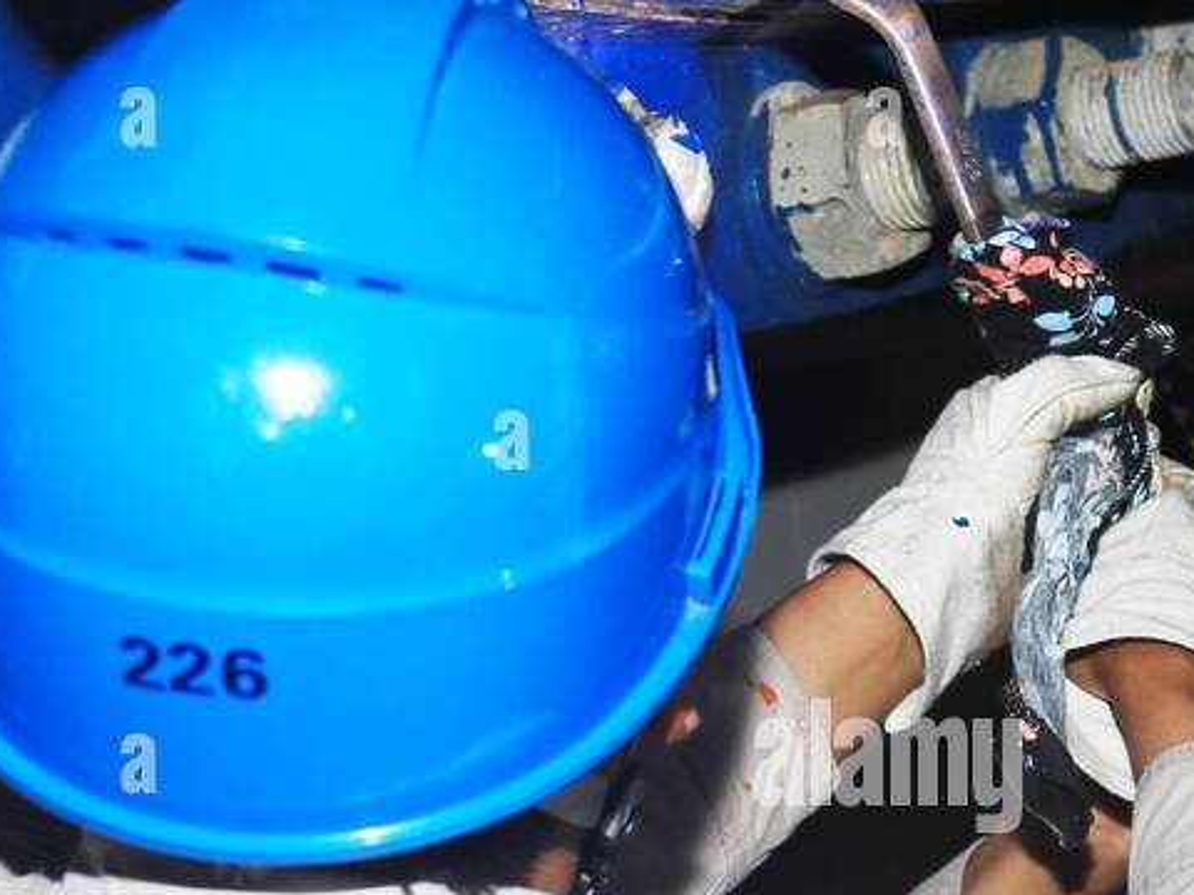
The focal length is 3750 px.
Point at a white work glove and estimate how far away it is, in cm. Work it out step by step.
Position in the image: (973, 508)
Edge pixels: (889, 724), (1063, 356)
Size in the image = √((1063 - 889)² + (724 - 356)²) = 407 px
Physical size ≈ 14.4 cm
Distance = focal length · physical size / size in the image = 3750 · 14.4 / 407 = 132.7 cm
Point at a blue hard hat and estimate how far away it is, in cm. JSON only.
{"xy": [324, 426], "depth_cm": 105.1}
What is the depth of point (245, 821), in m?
1.08
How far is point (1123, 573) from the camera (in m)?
1.33
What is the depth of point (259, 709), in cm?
106.8
